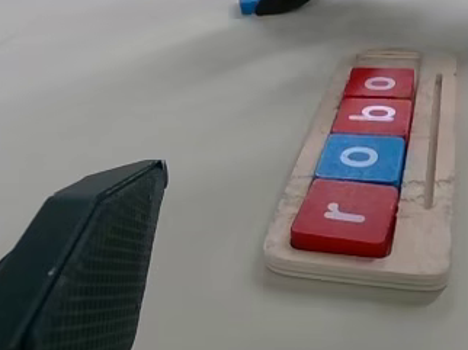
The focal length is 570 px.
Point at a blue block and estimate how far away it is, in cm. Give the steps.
Pixel: (352, 157)
Edge pixels: (323, 154), (403, 162)
Apparent size = √((403 - 323)² + (162 - 154)²) = 80 px
Physical size ≈ 3.2 cm
Depth = focal length · physical size / apparent size = 570 · 3.2 / 80 = 22.8 cm
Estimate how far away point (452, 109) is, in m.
0.262
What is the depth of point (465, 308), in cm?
17.1
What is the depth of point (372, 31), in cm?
35.9
